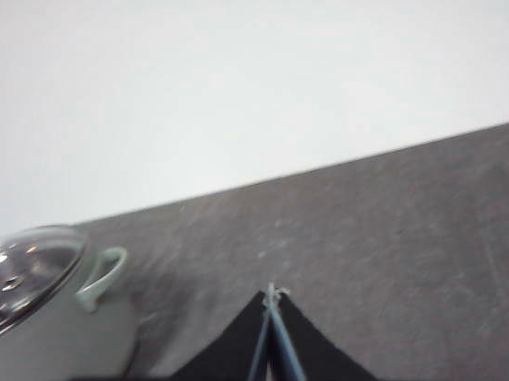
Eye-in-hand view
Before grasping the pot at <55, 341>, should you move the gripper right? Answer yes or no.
No.
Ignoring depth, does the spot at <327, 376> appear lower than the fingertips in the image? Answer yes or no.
Yes.
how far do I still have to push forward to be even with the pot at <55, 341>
17.0 centimeters.
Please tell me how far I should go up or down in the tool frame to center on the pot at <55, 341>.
14.7 centimeters down.
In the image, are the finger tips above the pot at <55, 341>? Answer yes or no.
Yes.
